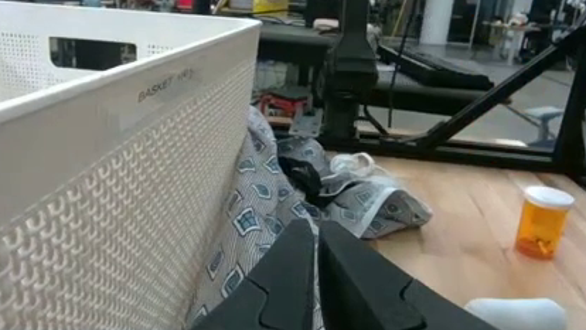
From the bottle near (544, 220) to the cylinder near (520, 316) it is 16.7 centimeters.
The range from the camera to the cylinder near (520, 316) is 35.4 centimeters.
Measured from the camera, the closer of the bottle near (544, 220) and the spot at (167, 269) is the spot at (167, 269).
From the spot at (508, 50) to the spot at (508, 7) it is 49.3 centimeters.
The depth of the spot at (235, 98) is 28.9 centimeters.
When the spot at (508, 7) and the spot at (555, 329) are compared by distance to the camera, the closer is the spot at (555, 329).
